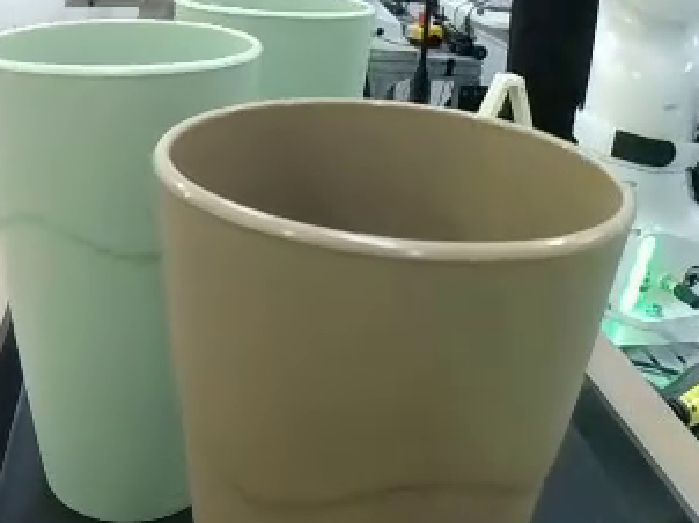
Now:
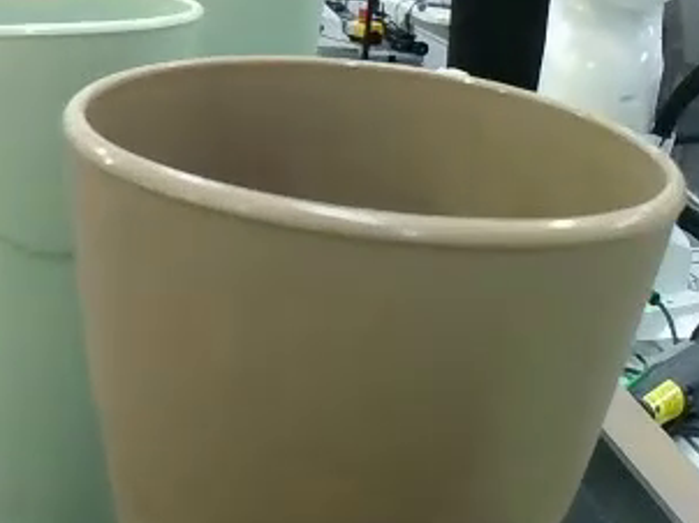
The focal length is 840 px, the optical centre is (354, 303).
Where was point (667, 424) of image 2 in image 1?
out of view
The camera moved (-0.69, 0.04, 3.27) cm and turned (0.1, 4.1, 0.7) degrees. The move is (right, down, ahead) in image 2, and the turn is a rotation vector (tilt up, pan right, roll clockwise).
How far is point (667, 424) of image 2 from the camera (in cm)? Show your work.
Same point in image 1: out of view, so can't triangulate
Estimated depth ≈ 59.1 cm
